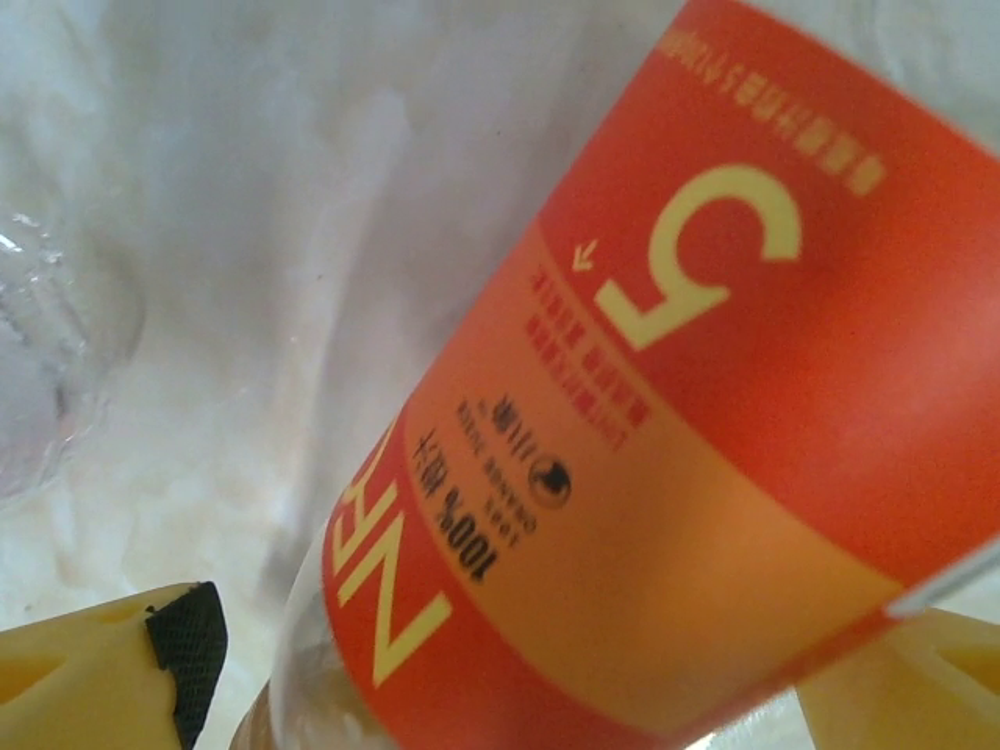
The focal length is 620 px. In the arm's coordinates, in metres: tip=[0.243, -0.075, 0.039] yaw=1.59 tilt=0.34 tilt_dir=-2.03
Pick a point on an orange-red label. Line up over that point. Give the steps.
Orange-red label: at (625, 436)
Going straight down, the gripper lands at: (549, 519)
Error right in the image ≈ 0.019 m
Error up in the image ≈ 0.043 m
Image right, in the arm's axes = (cos(yaw), sin(yaw)) = (cos(1.59), sin(1.59)) = (-0.019, 1.000)
Image up, in the arm's axes = (-sin(yaw), cos(yaw)) = (-1.000, -0.019)
Move = error right × image right + error up × image up = 0.019 × (-0.019, 1.000) + 0.043 × (-1.000, -0.019) = (-0.043, 0.018) m
Target = tip + move = (0.243, -0.075) + (-0.043, 0.018) = (0.200, -0.057) m
Distance to move = √((-0.043)² + 0.018²) = 0.047 m
Lined up before moving (within 0.02 m)? 0.047 ≥ 0.02, so no
